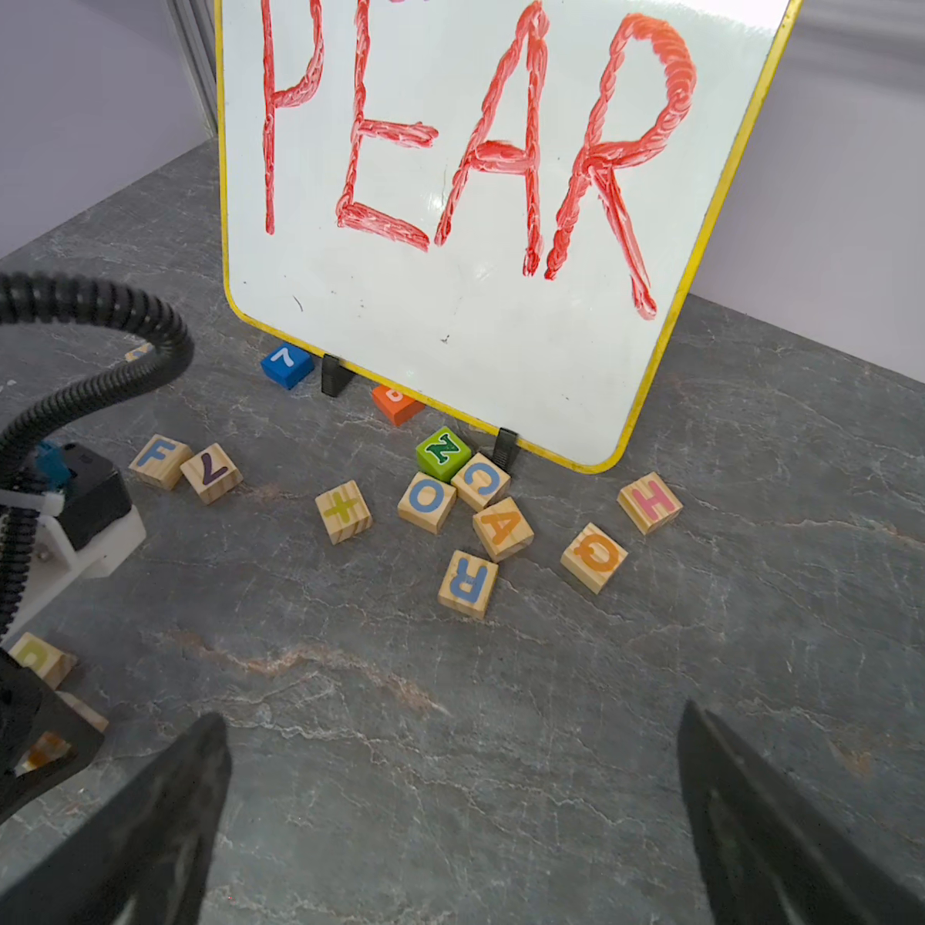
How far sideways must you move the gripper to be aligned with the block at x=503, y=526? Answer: 33 mm right, roughly.
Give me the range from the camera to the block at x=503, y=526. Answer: The camera is 342 mm from the block at x=503, y=526.
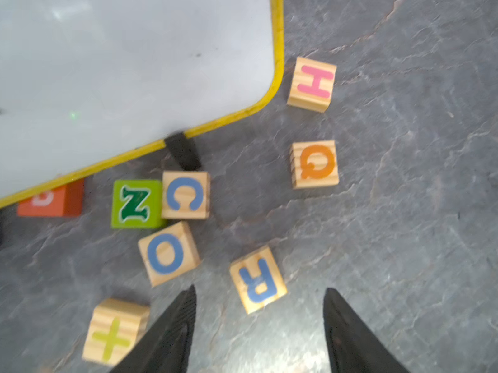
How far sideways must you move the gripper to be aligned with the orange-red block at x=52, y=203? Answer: 131 mm left, roughly.
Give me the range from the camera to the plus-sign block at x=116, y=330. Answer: The camera is 130 mm from the plus-sign block at x=116, y=330.
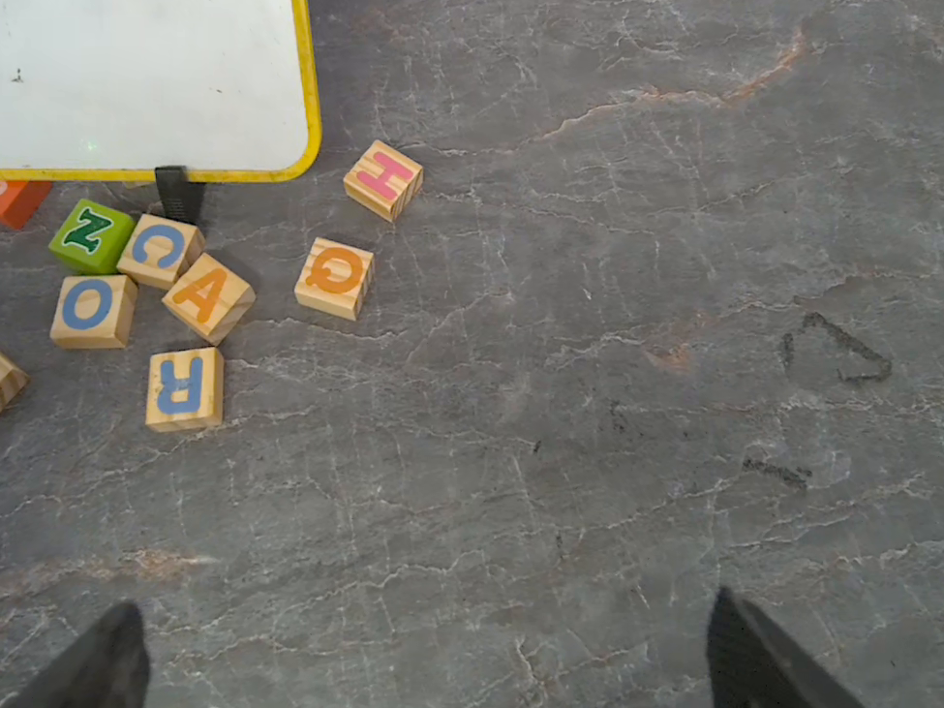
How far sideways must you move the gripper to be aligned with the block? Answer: 104 mm left, roughly.
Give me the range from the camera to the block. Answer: The camera is 308 mm from the block.
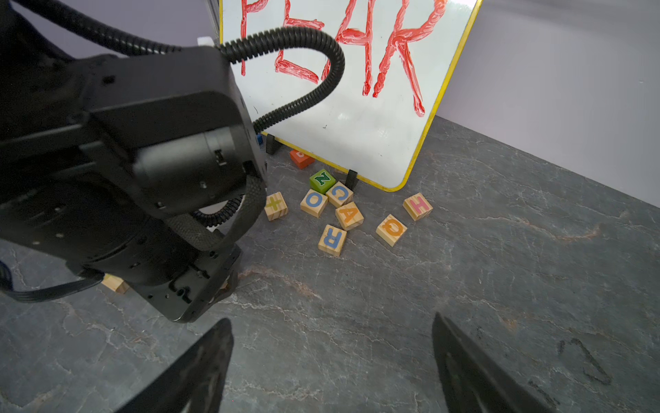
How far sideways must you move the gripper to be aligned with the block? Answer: 23 mm right, roughly.
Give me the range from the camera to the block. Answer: The camera is 325 mm from the block.
